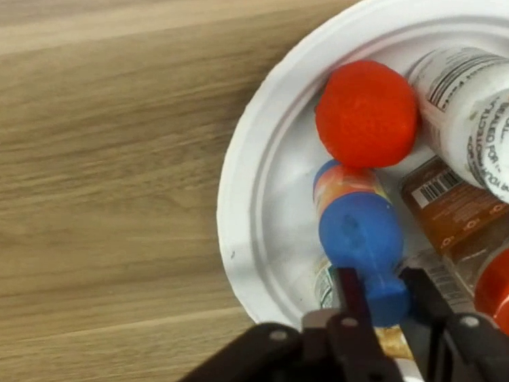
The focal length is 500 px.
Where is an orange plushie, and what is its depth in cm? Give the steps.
Location: (367, 114)
Edges: (346, 167), (390, 68)
Span in pixels = sqrt((390 - 346)**2 + (167 - 68)**2) = 108 px
True span ~ 4.3 cm
Depth = focal length * true span / span in pixels = 500 * 4.3 / 108 = 19.9 cm
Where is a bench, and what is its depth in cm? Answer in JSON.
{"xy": [59, 211], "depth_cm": 25.5}
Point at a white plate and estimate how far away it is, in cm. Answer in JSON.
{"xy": [239, 211], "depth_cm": 23.9}
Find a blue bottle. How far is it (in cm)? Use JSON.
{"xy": [361, 230], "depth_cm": 18.1}
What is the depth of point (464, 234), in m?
0.193
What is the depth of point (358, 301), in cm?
14.1
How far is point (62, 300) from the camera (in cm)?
28.1
